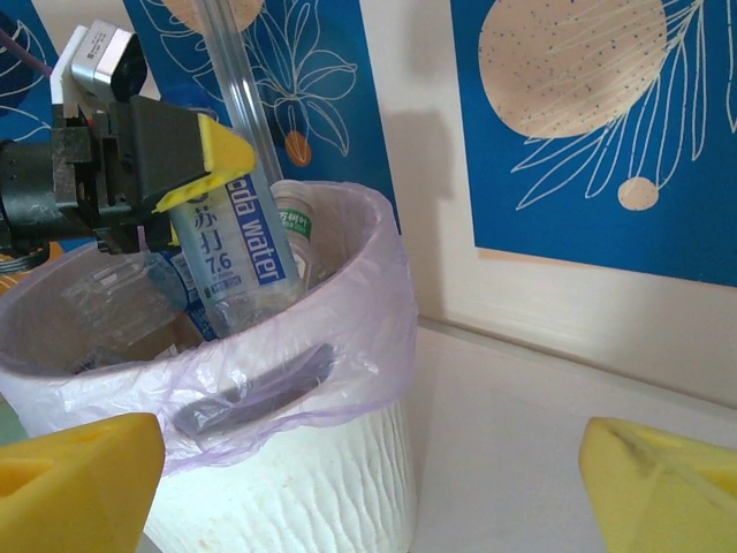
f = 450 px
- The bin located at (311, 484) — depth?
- 28.5 centimeters
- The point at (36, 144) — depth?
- 24.1 centimeters
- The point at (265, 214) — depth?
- 27.9 centimeters
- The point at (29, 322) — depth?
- 29.7 centimeters
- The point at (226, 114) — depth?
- 74.3 centimeters
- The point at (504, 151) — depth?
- 51.4 centimeters
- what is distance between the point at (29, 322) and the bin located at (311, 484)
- 21.5 centimeters
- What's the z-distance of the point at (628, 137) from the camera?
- 42.7 centimeters
